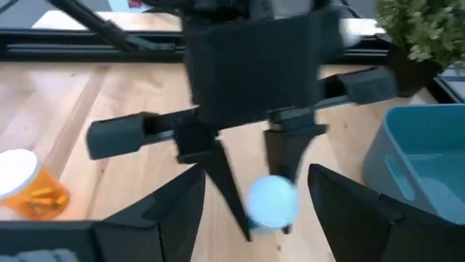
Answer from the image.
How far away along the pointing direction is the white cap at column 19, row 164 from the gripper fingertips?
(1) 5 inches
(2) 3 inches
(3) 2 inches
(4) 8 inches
2
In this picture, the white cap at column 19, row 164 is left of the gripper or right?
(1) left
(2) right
1
